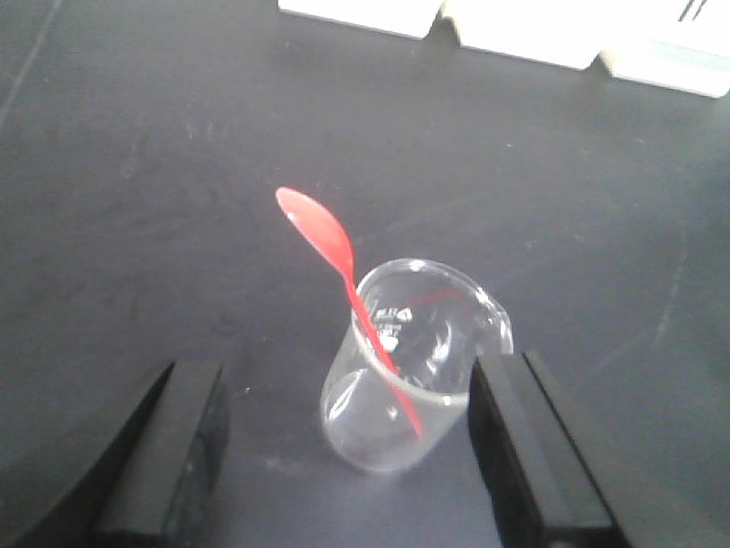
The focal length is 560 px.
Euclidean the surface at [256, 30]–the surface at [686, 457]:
38.3cm
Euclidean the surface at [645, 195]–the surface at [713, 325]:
11.2cm
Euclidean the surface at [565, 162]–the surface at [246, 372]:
28.8cm
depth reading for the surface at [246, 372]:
24.1cm
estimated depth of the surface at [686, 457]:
26.9cm
